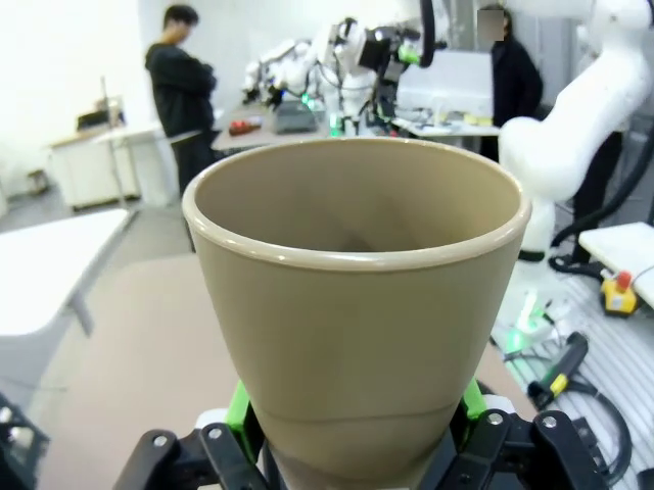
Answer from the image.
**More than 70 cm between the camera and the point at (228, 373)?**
Nope.

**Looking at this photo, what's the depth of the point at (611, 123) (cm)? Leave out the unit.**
46

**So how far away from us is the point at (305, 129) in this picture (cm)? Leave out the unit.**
188

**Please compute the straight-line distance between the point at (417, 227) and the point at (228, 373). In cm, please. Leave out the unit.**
41

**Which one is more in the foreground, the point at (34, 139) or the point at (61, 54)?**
point at (61, 54)

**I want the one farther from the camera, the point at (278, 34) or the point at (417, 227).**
point at (278, 34)

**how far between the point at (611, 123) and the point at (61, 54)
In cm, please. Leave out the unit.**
533

